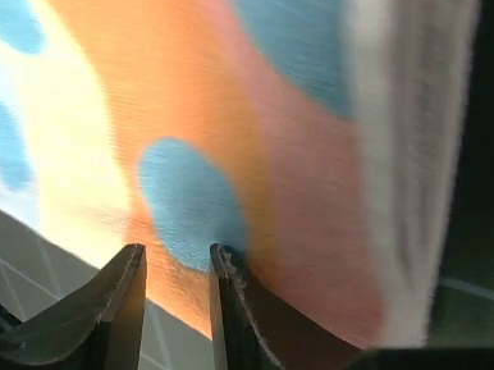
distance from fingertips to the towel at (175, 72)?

2.1 inches

